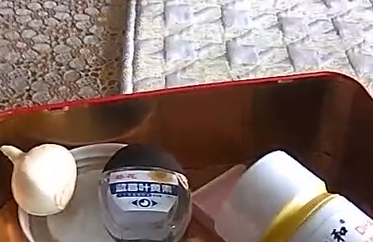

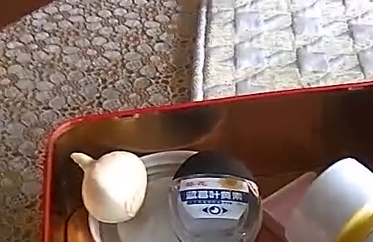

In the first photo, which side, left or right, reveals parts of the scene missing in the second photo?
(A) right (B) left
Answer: A
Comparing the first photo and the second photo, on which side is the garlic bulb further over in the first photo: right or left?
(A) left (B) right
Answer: A
